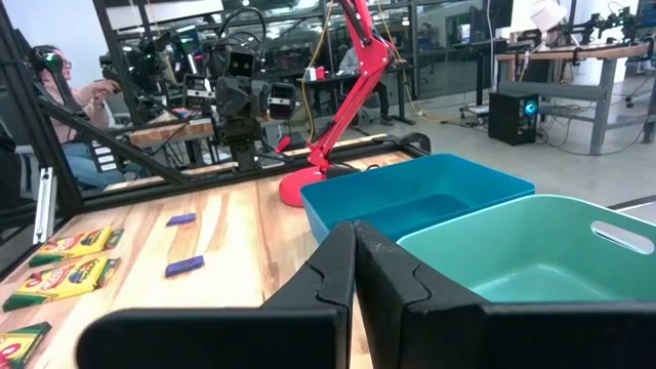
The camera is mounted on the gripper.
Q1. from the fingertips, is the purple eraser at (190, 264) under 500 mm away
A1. Yes.

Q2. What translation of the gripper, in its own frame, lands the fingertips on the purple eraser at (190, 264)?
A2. 192 mm left; 201 mm down; 283 mm forward.

